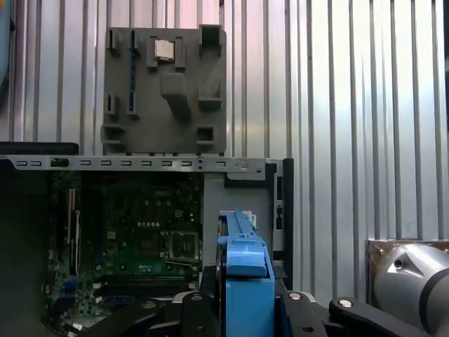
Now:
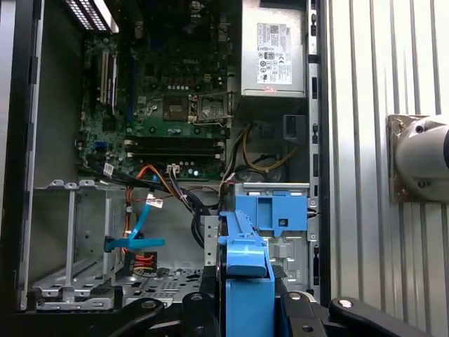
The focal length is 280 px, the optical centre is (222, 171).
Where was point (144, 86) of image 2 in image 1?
[114, 220]
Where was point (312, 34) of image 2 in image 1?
[278, 227]
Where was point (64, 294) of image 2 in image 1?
out of view
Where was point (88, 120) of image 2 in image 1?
[56, 258]
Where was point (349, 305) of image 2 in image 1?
on the gripper
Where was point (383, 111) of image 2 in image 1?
[363, 234]
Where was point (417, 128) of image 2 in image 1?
[396, 262]
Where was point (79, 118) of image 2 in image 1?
[46, 257]
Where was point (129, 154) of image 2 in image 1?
[98, 299]
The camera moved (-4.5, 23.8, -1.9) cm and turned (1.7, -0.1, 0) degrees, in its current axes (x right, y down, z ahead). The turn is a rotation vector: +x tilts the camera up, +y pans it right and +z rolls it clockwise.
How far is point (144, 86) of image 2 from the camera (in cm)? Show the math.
Same point in image 1: (114, 220)
Lens distortion: small
Corrected for the turn = (114, 220) rotated by (-1.7, 0.1, 0) degrees = (114, 229)
Shift in y = 229 - 86 = 143 px
Pixels from centre = 229 - 171 = 58 px
Depth = (focal length * move down - pixels from centre * move ahead) / shift = (280 * 23.8 - 58 * (-1.9)) / 143 = (6664 - (-110.2)) / 143 = 6774.2 / 143 = 47.4 cm
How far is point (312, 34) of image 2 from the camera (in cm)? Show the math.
Same point in image 1: (278, 227)
Lens distortion: small
Corrected for the turn = (278, 227) rotated by (-1.7, 0.1, 0) degrees = (279, 236)
Shift in y = 236 - 34 = 202 px
Pixels from centre = 236 - 171 = 65 px
Depth = (focal length * move down - pixels from centre * move ahead) / shift = (280 * 23.8 - 65 * (-1.9)) / 202 = (6664 - (-123.5)) / 202 = 6787.5 / 202 = 33.6 cm
